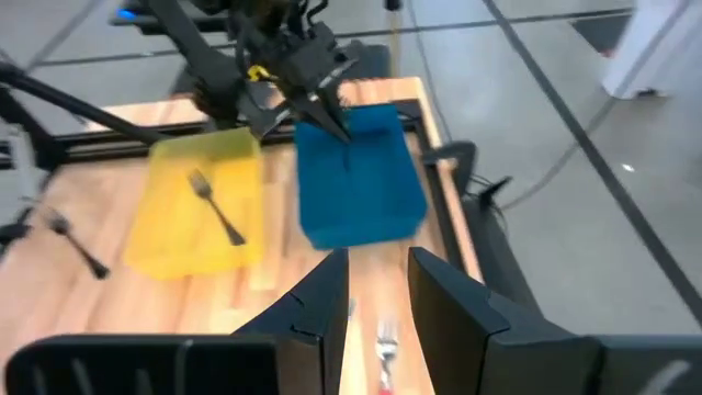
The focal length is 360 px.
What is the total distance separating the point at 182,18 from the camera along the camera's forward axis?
1.814 ft

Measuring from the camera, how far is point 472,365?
0.065 m

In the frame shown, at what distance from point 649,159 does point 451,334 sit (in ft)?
7.143

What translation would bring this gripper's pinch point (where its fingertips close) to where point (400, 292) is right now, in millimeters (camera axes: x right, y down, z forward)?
(62, 113, 393)

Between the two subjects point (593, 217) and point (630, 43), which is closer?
point (593, 217)

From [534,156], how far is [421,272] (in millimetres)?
1928

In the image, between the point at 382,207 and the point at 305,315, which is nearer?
the point at 305,315

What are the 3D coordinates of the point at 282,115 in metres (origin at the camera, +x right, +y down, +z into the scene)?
(-0.084, -0.105, 0.444)

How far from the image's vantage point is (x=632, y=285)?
1.327 m

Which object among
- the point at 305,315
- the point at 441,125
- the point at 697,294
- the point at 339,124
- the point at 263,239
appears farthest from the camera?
the point at 441,125

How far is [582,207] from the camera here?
1559mm

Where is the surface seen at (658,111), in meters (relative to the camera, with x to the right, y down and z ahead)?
(1.679, -0.479, 1.911)

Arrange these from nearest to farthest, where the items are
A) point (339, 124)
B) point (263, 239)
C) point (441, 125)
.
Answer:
point (339, 124), point (263, 239), point (441, 125)

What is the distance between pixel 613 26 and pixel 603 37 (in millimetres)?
173

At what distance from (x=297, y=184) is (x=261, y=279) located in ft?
0.533

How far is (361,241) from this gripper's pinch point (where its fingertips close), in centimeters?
43.7

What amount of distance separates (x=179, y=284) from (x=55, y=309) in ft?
0.597

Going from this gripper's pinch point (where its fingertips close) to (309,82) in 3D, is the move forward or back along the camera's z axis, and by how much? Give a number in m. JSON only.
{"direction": "forward", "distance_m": 0.303}

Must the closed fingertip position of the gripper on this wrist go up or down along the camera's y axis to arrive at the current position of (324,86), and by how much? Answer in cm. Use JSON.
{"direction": "up", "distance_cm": 15.6}

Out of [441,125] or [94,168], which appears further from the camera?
[441,125]

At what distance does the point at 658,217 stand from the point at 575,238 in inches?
15.34

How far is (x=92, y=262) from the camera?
0.561 m

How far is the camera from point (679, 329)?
122.2 centimetres

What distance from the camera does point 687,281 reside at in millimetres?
1322

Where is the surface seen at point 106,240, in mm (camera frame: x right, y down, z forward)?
(-409, 69, 593)

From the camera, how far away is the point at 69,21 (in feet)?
9.914

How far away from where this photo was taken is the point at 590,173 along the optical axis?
5.498 feet
